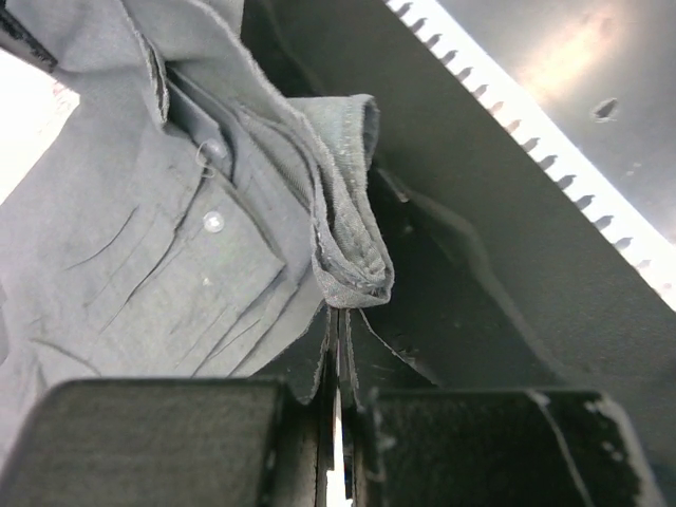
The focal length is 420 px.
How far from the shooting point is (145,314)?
0.831ft

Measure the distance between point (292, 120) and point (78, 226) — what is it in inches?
8.21

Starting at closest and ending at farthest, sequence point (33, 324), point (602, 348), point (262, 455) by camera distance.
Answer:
point (262, 455) → point (602, 348) → point (33, 324)

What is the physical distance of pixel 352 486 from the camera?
68 millimetres

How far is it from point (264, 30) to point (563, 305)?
0.655 ft

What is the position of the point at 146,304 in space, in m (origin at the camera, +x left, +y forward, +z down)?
(0.121, 0.253, 0.031)

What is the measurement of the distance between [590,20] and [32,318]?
1.219ft

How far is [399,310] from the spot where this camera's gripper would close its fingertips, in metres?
0.055

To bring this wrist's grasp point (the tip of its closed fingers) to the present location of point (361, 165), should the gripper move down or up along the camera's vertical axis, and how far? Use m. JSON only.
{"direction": "up", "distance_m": 0.049}

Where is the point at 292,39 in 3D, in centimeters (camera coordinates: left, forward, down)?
(2.7, 21.2, -11.1)

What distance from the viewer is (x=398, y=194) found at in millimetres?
193

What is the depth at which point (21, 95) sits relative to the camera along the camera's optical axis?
30.8 cm

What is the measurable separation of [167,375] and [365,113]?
195 millimetres

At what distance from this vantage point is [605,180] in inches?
6.33

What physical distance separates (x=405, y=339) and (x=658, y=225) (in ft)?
0.366

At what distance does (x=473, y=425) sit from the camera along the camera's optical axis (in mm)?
31

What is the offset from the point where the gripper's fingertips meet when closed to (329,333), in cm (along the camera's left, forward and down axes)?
(0.2, -4.3, 0.1)

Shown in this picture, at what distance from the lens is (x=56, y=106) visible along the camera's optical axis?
0.293 meters

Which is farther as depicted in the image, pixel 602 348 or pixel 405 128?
pixel 405 128

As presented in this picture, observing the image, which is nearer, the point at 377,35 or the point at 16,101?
the point at 377,35

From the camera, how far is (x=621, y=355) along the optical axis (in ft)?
0.528

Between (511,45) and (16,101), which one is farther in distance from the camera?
(16,101)

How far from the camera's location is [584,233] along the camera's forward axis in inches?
6.45

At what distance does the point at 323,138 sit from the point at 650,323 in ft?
0.466

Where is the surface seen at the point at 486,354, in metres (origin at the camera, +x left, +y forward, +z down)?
(-0.063, 0.182, 0.044)

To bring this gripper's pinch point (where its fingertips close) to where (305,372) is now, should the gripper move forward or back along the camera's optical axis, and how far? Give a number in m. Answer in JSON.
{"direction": "back", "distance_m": 0.068}

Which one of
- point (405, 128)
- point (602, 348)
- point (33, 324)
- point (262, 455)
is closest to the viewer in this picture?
point (262, 455)
